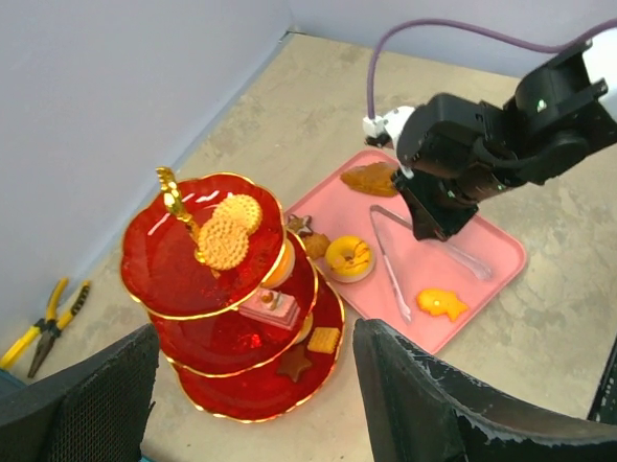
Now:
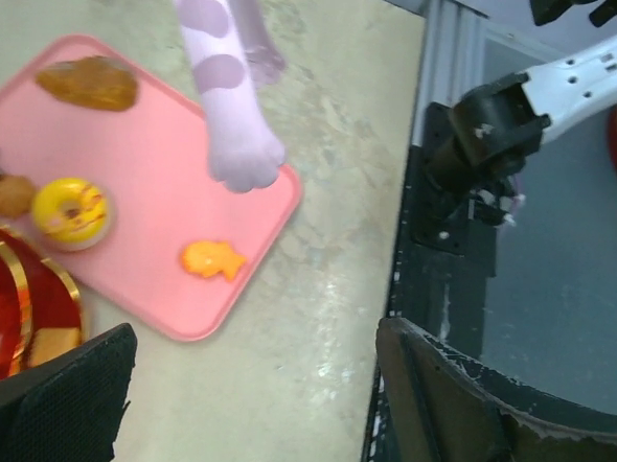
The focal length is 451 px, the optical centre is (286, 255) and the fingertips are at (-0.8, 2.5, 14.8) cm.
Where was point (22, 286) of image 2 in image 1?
[316, 290]
